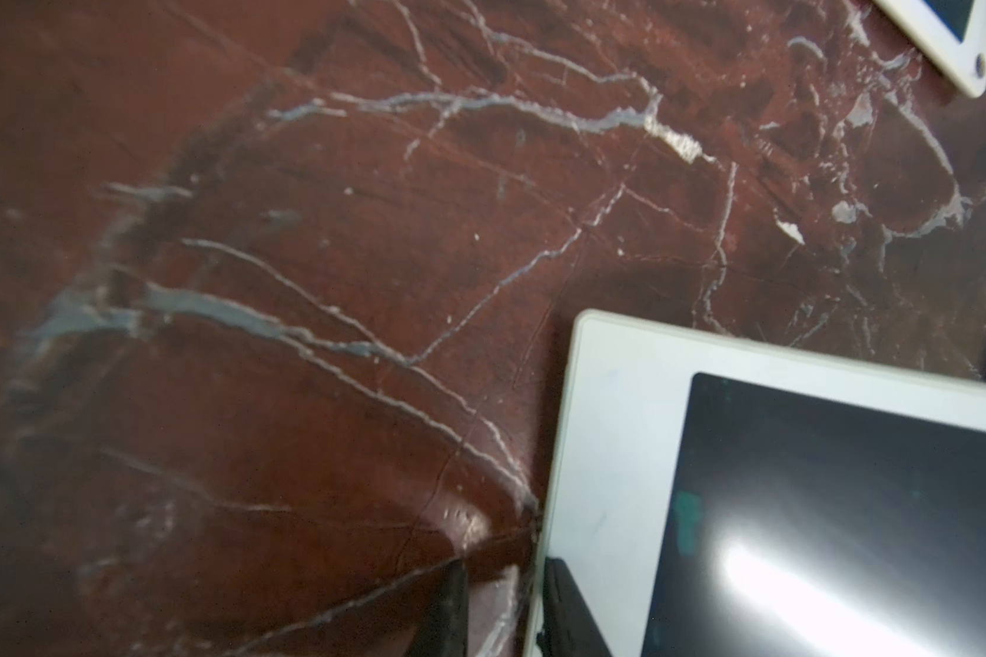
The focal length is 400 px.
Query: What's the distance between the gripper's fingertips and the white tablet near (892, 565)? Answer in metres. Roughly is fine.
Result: 0.08
